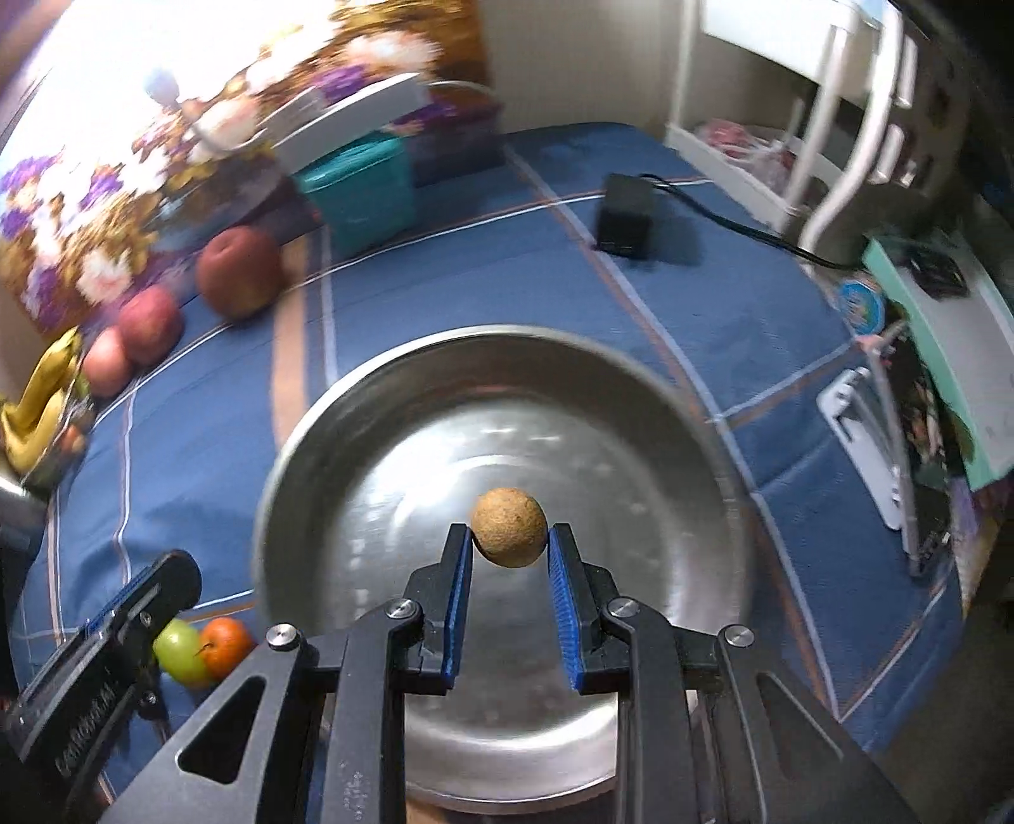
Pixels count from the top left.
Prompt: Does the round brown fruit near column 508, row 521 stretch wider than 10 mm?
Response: Yes

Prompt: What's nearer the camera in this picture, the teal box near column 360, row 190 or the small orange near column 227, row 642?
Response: The small orange

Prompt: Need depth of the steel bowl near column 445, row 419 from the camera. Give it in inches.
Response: Approx. 8.1 in

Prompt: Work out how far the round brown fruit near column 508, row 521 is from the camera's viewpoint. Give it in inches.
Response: Approx. 4.3 in

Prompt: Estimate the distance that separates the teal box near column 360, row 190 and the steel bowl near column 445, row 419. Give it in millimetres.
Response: Approx. 183 mm

